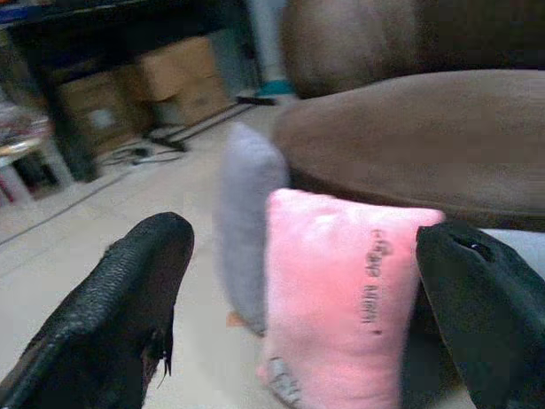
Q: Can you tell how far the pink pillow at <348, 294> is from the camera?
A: About 19.0 in
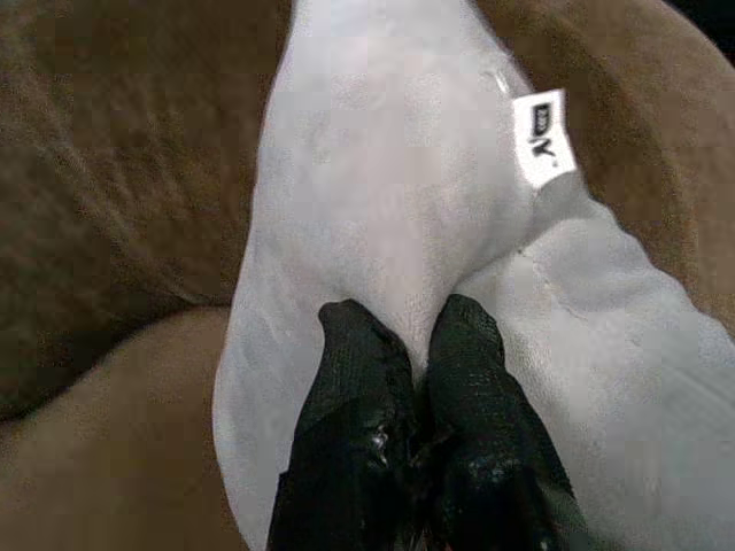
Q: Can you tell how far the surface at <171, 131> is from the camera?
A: About 16.5 in
